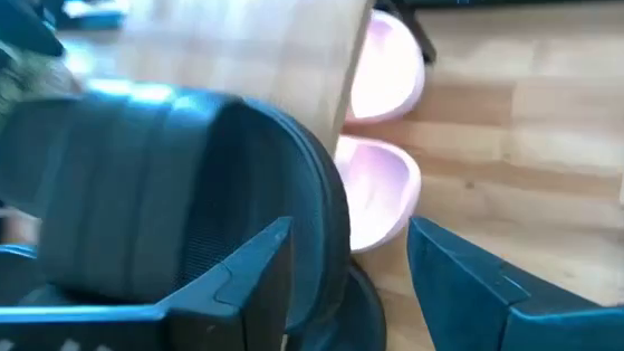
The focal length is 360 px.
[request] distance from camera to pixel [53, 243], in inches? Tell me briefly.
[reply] Pixel [53, 243] sits 7.0 in from the camera.
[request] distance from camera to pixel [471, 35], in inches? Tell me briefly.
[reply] Pixel [471, 35] sits 11.5 in from the camera.
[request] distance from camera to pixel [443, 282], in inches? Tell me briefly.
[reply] Pixel [443, 282] sits 3.2 in from the camera.
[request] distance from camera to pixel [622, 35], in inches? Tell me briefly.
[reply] Pixel [622, 35] sits 9.6 in from the camera.
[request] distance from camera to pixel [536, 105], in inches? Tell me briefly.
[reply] Pixel [536, 105] sits 10.5 in from the camera.
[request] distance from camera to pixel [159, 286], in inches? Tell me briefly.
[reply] Pixel [159, 286] sits 6.3 in from the camera.
